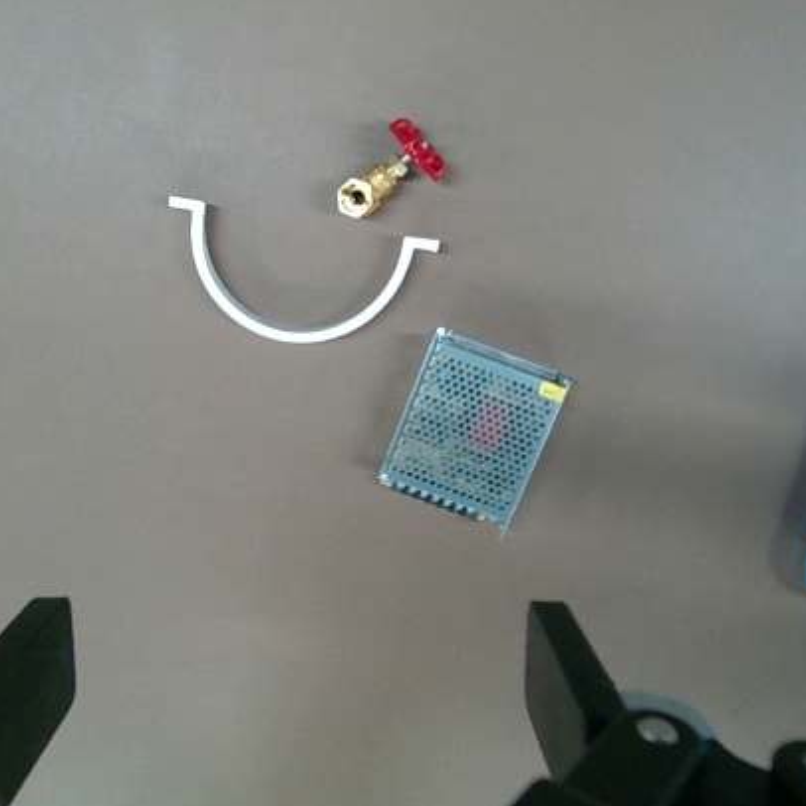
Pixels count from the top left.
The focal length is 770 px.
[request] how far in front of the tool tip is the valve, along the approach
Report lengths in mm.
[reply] 404 mm
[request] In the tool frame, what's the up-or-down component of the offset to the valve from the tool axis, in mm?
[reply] 140 mm up
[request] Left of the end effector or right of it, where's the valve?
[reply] right
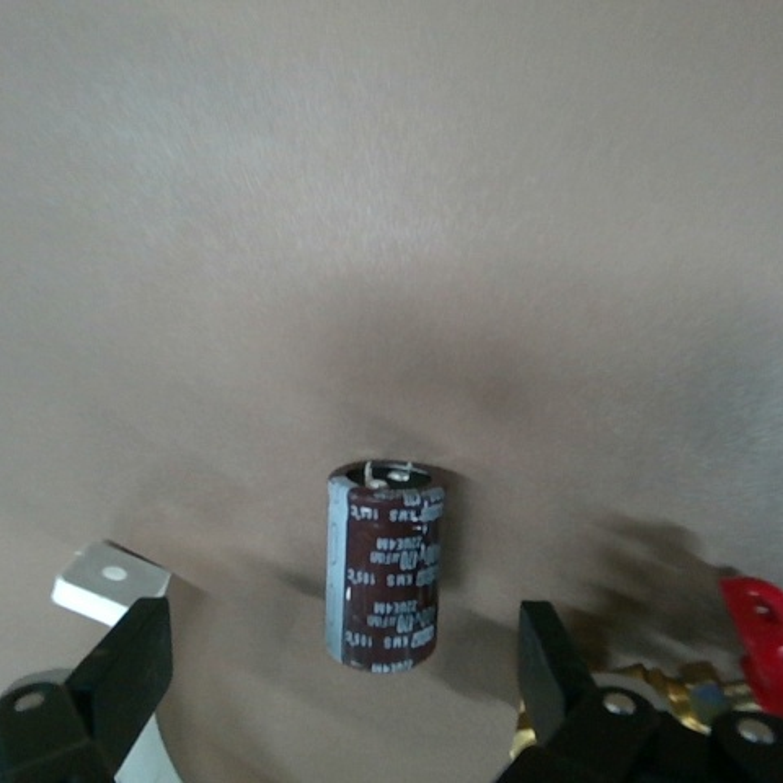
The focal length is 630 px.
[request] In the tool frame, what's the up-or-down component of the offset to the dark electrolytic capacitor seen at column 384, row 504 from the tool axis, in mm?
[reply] 39 mm up
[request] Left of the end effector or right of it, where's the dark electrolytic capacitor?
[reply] right
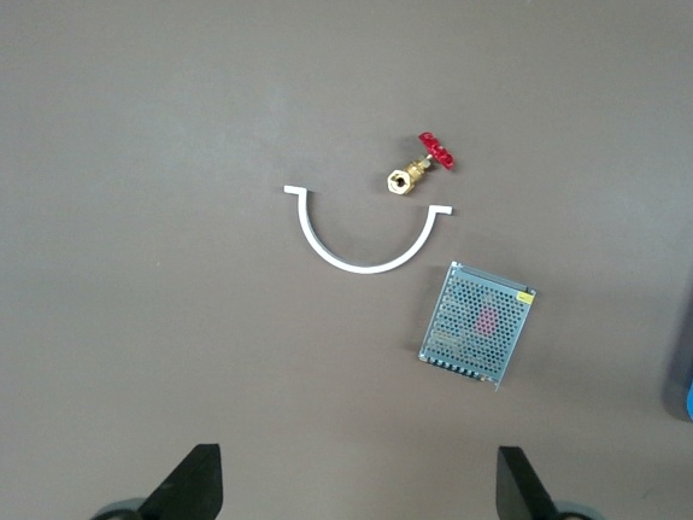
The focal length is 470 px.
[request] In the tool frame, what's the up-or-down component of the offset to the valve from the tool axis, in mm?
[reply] 161 mm up
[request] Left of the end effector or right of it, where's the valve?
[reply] right
